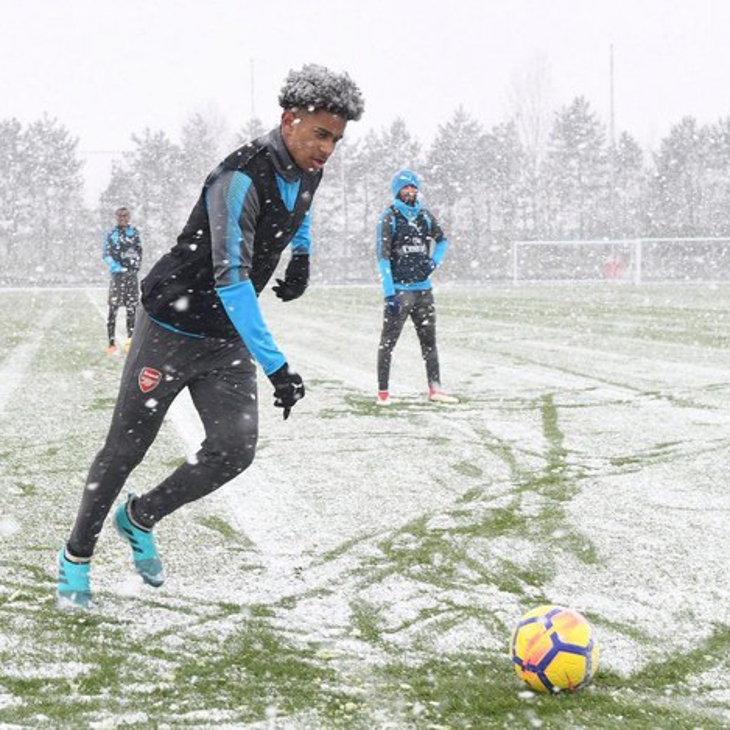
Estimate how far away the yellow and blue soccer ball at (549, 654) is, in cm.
312.1
